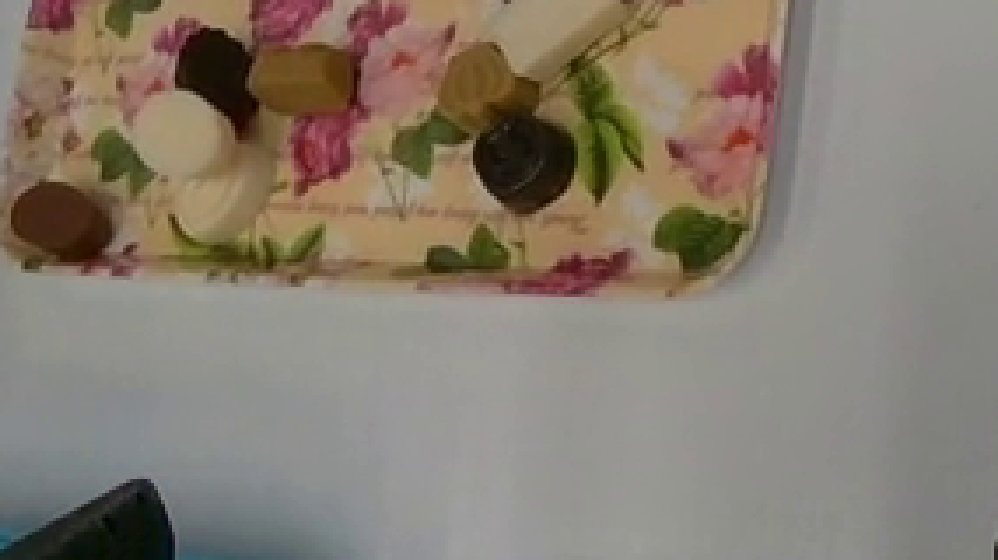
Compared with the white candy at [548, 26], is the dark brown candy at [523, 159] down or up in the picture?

down

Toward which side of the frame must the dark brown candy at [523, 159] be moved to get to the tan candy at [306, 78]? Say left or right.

left

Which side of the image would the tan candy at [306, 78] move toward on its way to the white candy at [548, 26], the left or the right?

right

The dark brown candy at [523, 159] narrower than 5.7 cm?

yes

